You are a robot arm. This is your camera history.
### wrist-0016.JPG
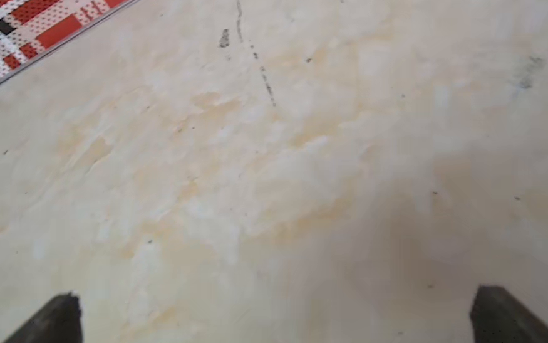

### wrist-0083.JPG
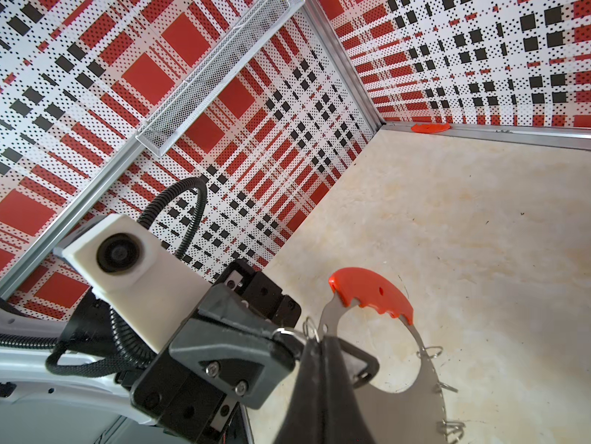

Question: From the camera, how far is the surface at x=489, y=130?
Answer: approximately 49.8 cm

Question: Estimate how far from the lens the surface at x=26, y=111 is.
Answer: approximately 52.9 cm

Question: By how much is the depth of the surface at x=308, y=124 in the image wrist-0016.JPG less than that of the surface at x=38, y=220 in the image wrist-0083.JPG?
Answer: 32.1 cm

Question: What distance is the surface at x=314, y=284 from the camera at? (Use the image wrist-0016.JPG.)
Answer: approximately 22.6 cm

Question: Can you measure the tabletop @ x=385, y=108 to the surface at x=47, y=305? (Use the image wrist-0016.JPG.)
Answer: approximately 20.2 cm

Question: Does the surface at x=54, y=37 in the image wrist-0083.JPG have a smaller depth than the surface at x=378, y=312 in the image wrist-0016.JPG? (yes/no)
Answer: no

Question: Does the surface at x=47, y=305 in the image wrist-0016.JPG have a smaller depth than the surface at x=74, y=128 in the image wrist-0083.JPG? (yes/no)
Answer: yes

